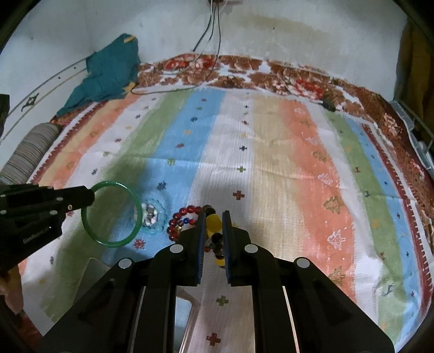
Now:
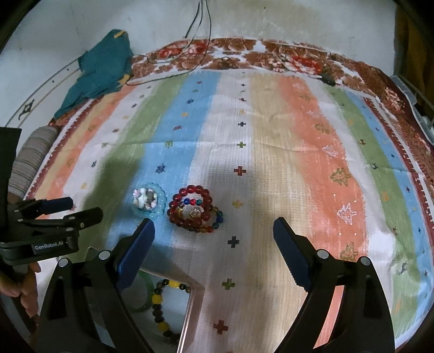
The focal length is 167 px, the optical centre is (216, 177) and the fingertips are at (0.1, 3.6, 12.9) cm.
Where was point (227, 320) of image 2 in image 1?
[220, 334]
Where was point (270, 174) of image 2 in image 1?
[267, 200]
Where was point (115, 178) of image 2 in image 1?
[115, 190]
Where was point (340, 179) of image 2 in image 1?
[332, 206]
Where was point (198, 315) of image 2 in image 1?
[193, 328]
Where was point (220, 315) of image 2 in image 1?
[213, 328]
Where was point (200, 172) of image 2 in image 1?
[200, 194]
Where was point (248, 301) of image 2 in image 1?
[240, 317]
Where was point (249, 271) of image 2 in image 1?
[242, 290]
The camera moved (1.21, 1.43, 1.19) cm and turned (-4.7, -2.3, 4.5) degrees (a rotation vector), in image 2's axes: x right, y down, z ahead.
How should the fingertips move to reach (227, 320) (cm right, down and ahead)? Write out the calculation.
Same point in image 1: (220, 334)
Lens distortion: too large to triangulate
Estimated depth: about 14.1 cm
Right of the camera: about 1.2 cm
Down from the camera: about 16.7 cm
Offset = (right, down, depth) - fingertips = (1.2, 16.7, 14.1) - (0.1, 3.6, 12.9) = (1.1, 13.1, 1.2) cm
Between the fingers? no
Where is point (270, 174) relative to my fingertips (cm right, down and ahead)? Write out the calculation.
Same point in image 1: (267, 200)
Lens distortion: small
Without the rotation = (267, 200) rotated by (4.7, 2.3, -4.5) degrees = (275, 182)
Parallax in y = 182 - 174 = 8 px, too small to triangulate
Estimated depth: about 25.9 cm
Right of the camera: about 8.7 cm
Down from the camera: about -0.5 cm
Offset = (right, down, depth) - fingertips = (8.7, -0.5, 25.9) - (0.1, 3.6, 12.9) = (8.6, -4.1, 13.0) cm
Between the fingers? no
